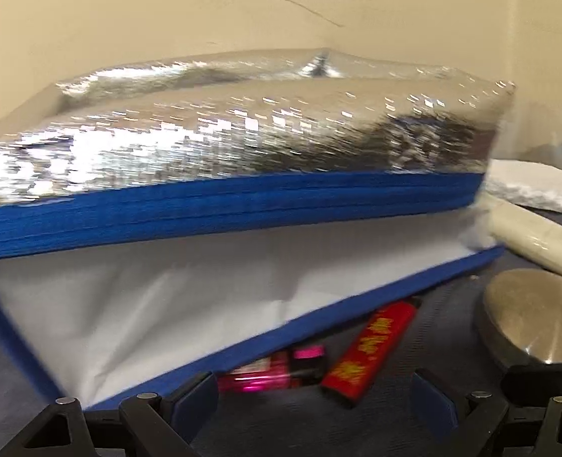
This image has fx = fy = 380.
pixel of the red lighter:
[370, 350]
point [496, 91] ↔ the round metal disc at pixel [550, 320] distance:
10.8 centimetres
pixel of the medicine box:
not in the image
